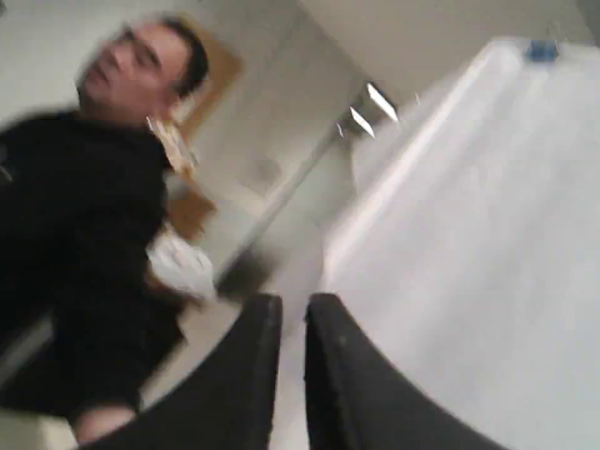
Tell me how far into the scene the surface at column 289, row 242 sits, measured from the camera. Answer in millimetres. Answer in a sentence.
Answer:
The surface at column 289, row 242 appears at a camera distance of 3733mm.
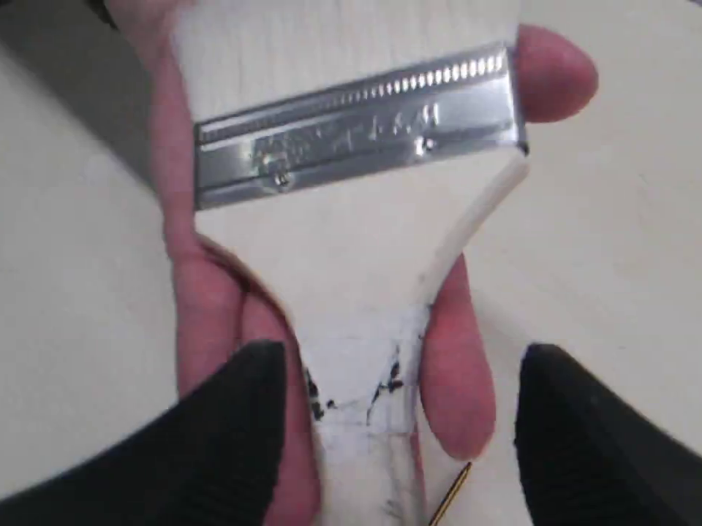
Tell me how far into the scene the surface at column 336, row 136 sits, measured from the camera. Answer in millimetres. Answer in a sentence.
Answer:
The surface at column 336, row 136 appears at a camera distance of 123mm.
